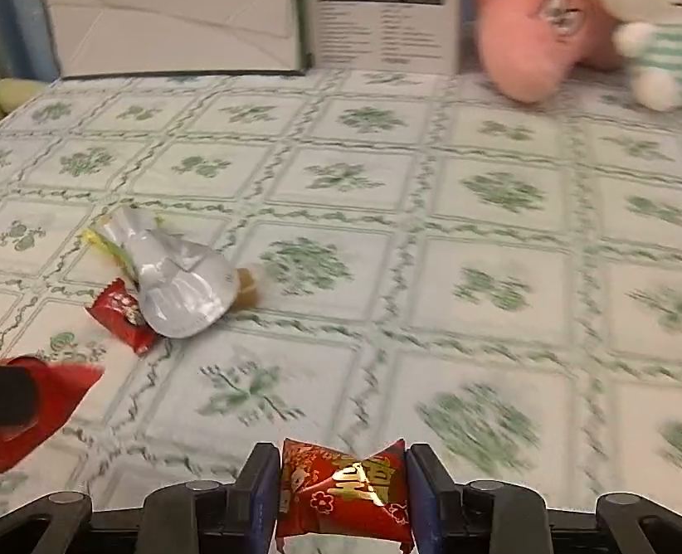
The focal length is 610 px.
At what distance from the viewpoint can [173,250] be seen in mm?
326

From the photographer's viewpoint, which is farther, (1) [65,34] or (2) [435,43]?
(1) [65,34]

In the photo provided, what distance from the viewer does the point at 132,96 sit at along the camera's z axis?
550 mm

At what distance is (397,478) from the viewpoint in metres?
0.131

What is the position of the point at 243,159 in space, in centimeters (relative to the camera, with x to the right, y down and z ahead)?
(-6.9, -8.4, 43.6)

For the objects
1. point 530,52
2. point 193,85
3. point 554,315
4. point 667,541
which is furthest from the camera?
point 193,85

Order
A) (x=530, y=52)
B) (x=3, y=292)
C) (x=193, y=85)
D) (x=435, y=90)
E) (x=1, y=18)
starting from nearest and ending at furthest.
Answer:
(x=3, y=292)
(x=530, y=52)
(x=435, y=90)
(x=193, y=85)
(x=1, y=18)

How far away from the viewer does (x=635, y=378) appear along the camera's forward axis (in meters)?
0.268

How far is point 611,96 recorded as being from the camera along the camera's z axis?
505mm

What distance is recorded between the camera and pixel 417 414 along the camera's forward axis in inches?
10.36

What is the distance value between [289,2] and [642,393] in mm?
431

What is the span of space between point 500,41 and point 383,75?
0.378ft

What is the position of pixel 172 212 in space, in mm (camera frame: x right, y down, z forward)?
(-108, -42, 392)

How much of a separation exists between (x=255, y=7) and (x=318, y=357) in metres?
0.369

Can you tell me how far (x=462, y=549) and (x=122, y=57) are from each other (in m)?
0.605

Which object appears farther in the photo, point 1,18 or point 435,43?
point 1,18

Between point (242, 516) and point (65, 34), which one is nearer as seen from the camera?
point (242, 516)

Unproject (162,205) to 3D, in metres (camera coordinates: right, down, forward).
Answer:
(-0.118, -0.048, 0.400)

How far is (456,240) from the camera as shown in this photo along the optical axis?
35.2cm

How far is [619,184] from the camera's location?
38.8cm

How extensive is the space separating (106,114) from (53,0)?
0.166m

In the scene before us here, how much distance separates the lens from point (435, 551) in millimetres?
94

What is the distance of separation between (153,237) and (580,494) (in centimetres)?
25.2
